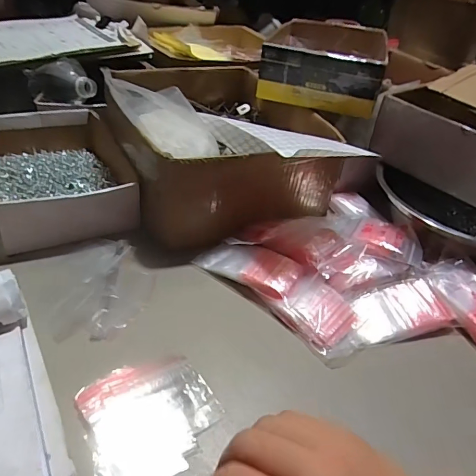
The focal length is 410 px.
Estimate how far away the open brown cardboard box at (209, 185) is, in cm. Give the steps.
Edges: (115, 140), (342, 140)
True size ≈ 32.0 cm
Size in pixels = 342 - 115 = 227 px
Depth = focal length * true size / size in pixels = 410 * 32.0 / 227 = 57.8 cm
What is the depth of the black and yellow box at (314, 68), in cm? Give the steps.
Edges: (261, 54), (384, 74)
True size ≈ 20.4 cm
Size in pixels = sqrt((384 - 261)^2 + (74 - 54)^2) = 125 px
Depth = focal length * true size / size in pixels = 410 * 20.4 / 125 = 66.9 cm
